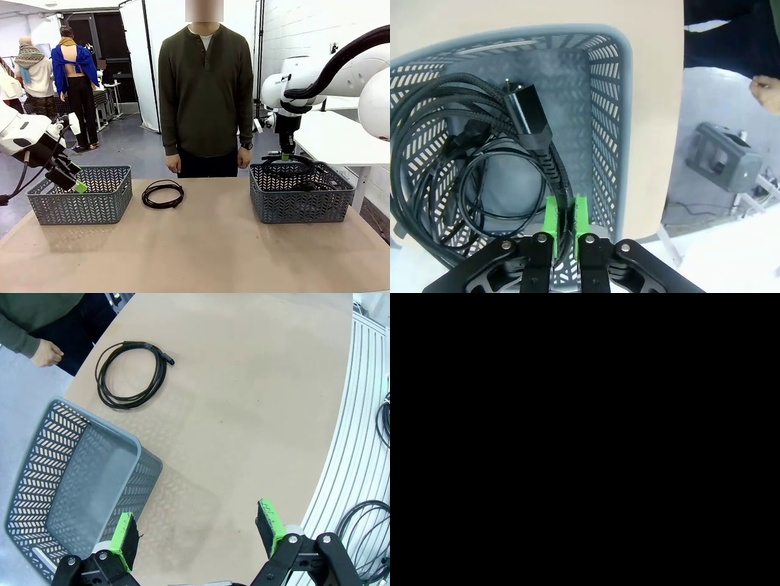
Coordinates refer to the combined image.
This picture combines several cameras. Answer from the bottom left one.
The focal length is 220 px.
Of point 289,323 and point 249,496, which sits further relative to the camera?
point 289,323

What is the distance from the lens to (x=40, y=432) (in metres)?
0.354

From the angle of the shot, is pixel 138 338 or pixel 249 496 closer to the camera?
pixel 249 496

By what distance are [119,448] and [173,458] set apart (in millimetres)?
122

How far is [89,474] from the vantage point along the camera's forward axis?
1.429 feet

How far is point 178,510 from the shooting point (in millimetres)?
378

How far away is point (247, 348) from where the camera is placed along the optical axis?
0.448 meters

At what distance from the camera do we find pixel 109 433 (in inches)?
17.58

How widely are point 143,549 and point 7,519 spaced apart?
30.0 centimetres

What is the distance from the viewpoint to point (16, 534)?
0.325 m

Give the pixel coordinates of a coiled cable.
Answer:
[145,346]

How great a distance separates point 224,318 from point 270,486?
1.279ft

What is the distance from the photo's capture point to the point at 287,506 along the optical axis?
1.194 ft

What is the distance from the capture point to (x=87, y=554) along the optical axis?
1.294 feet

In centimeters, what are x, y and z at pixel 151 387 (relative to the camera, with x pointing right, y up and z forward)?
(-8.8, 10.4, 43.5)

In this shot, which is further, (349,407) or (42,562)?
(349,407)

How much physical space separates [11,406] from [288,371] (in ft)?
6.787

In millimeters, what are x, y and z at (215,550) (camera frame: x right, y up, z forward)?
(36, -193, 356)
